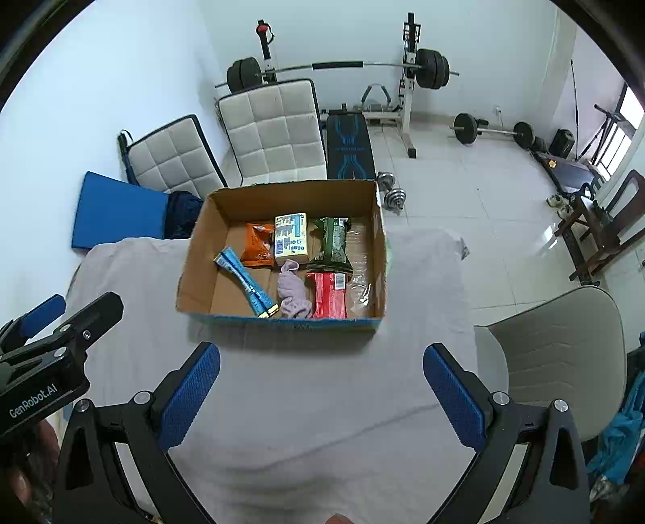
Prompt: need distance the lilac sock near 293,294 to the blue stick pack near 246,284
Answer in mm.
Response: 94

Prompt: need distance the spot at 419,213 to the barbell near 351,65
Answer in mm.
Response: 1072

Prompt: need distance the pale cloth near 323,383 to the spot at 464,235
Answer in mm.
Response: 1288

Prompt: need distance the yellow-blue tissue pack near 291,236 to the green bag near 333,244
Answer in mm.
Response: 81

Prompt: need distance the orange bag near 258,246 to the red bag near 331,294
Answer in mm.
Response: 165

Prompt: need distance the spot at 211,190 to the open cardboard box near 200,242
Answer in mm.
Response: 702

Prompt: For this image, determine the depth of the pale cloth near 323,383. Answer in mm.
Response: 377

